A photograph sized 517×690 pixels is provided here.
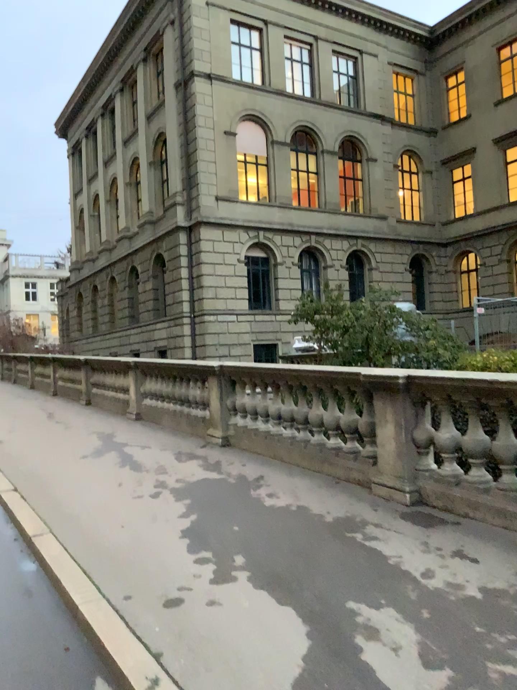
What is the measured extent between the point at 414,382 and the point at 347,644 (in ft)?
7.86

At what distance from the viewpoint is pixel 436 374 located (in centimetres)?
441

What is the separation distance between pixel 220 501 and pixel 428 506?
167 centimetres

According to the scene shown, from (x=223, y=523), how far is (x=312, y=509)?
2.37 feet

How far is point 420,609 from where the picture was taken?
9.52 ft

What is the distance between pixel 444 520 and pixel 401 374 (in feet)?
3.77

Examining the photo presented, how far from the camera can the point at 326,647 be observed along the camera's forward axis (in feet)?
8.58

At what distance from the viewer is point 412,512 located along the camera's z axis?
434 cm

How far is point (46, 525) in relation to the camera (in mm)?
4523

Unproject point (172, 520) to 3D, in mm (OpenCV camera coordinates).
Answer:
(-654, 1405, 4418)

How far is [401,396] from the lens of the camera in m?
4.72

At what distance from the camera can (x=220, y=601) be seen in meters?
3.10

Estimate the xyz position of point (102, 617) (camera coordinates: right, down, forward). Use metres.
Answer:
(-0.81, 1.45, 2.99)

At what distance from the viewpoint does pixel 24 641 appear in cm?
292

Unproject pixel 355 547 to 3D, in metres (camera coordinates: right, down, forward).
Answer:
(0.64, 1.36, 3.73)

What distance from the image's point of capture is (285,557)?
11.9ft
